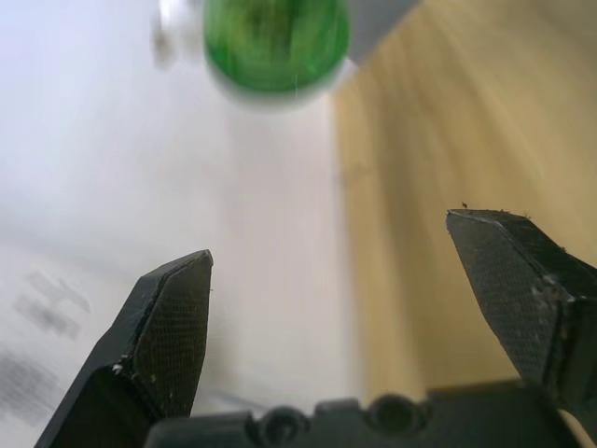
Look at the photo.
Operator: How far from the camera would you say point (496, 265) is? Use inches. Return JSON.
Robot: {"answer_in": 3.1}
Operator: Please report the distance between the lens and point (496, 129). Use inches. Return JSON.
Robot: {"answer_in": 12.5}
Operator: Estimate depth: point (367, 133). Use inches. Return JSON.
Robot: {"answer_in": 19.0}
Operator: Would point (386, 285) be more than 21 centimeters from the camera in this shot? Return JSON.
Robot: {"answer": true}
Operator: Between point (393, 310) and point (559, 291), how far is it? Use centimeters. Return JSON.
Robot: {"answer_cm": 26.4}
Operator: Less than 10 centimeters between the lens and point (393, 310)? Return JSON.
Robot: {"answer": false}
